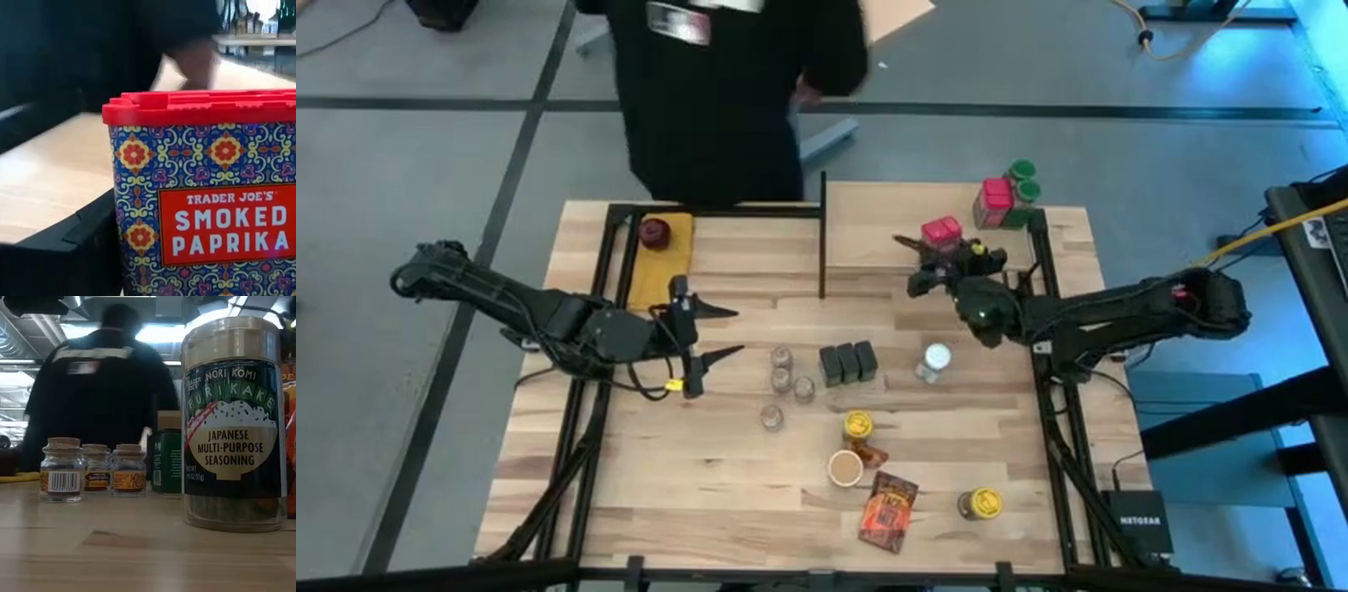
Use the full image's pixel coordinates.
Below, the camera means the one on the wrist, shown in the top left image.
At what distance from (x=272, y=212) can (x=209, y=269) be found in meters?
0.021

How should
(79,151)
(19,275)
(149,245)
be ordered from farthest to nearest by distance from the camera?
(79,151)
(149,245)
(19,275)

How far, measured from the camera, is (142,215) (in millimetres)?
65

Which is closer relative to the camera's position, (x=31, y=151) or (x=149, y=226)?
(x=149, y=226)

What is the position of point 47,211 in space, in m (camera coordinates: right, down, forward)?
(-0.064, 0.041, 0.185)

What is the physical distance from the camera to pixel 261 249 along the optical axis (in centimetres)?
6.2

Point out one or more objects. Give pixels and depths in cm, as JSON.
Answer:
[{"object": "red-lidded smoked paprika tin", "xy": [226, 189], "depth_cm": 6.0}]

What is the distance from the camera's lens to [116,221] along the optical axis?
2.88 inches

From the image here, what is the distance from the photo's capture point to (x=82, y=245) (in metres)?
0.063

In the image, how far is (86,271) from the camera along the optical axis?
66mm

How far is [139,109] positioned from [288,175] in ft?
0.124

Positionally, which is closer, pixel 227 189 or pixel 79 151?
pixel 227 189

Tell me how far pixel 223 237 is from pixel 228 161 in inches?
0.75

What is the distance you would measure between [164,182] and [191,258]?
0.021m

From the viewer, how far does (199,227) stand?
0.063 meters

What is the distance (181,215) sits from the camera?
63 mm

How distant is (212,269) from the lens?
6.5 cm

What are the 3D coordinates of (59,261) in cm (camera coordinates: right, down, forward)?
(-1.7, 2.2, 5.6)
